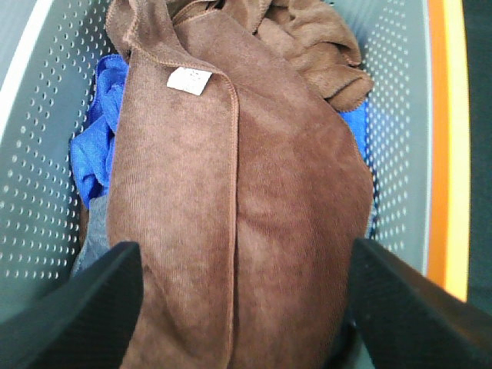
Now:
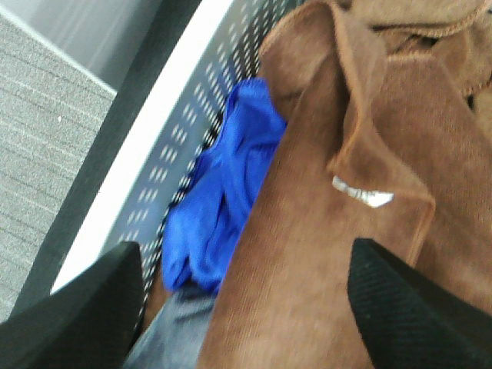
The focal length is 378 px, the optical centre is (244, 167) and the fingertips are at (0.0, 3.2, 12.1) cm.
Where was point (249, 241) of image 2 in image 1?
[120, 131]
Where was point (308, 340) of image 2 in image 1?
[178, 185]
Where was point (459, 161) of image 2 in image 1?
[253, 64]
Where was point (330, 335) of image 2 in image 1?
[194, 180]
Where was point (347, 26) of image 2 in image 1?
out of view
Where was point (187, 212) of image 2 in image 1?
[84, 140]
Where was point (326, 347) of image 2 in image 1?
[192, 188]
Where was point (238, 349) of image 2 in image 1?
[125, 194]
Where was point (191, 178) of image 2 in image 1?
[85, 126]
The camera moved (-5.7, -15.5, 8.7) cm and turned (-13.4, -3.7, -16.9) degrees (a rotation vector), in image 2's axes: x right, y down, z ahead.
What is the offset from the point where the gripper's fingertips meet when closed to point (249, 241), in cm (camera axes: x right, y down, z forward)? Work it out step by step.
Same point in image 1: (120, 131)
Lens distortion: small
Without the rotation = (120, 131) rotated by (13.4, 3.7, 16.9) degrees = (169, 7)
Parallax in y = 7 - 241 = -234 px
Pixels from centre = 7 - 167 = -160 px
Depth = (focal length * move down - pixels from centre * move ahead) / parallax = (378 * (-15.5) - (-160) * 8.7) / (-234) = (-5859 - (-1392)) / (-234) = -4467 / (-234) = 19.1 cm
Right of the camera = (x - centre x) * depth / focal length = (249 - 244) * 19.1 / 378 = 0.3 cm
Down from the camera = (y - centre y) * depth / focal length = (241 - 167) * 19.1 / 378 = 3.7 cm
From the fingertips = (right, down, depth) - fingertips = (0.3, 3.7, 19.1) - (0.0, 3.2, 12.1) = (0.3, 0.5, 7.0) cm
Is that point where the fingertips would close? no
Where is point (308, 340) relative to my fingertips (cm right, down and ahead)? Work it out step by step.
Same point in image 1: (178, 185)
Lens distortion: small
Without the rotation = (178, 185) rotated by (13.4, 3.7, 16.9) degrees = (212, 80)
Parallax in y = 80 - 340 = -260 px
Pixels from centre = 80 - 167 = -87 px
Depth = (focal length * move down - pixels from centre * move ahead) / parallax = (378 * (-15.5) - (-87) * 8.7) / (-260) = (-5859 - (-756.9)) / (-260) = -5102.1 / (-260) = 19.6 cm
Right of the camera ≈ 3.3 cm
Down from the camera ≈ 8.8 cm
From the fingertips = (right, down, depth) - fingertips = (3.3, 8.8, 19.6) - (0.0, 3.2, 12.1) = (3.3, 5.6, 7.5) cm
Is that point where the fingertips would close? no
